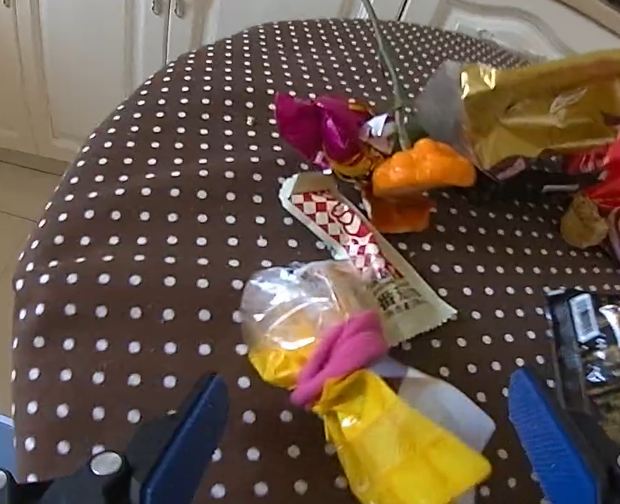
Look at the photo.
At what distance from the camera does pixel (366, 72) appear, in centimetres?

28

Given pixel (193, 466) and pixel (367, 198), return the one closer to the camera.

pixel (193, 466)

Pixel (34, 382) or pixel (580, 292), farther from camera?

pixel (580, 292)

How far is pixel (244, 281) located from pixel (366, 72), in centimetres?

19

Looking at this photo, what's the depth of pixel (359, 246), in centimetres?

16

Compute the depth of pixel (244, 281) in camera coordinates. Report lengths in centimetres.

15

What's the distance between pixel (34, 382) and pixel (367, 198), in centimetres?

15

